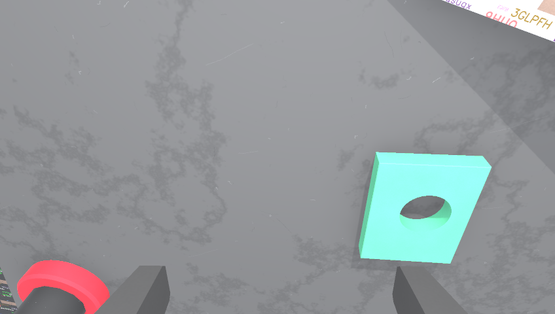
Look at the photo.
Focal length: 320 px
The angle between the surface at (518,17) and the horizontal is 12°.
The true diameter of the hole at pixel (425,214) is 0.04 meters.
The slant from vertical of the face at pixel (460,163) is 2°.
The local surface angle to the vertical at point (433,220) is 0°.
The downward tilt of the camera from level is 57°.
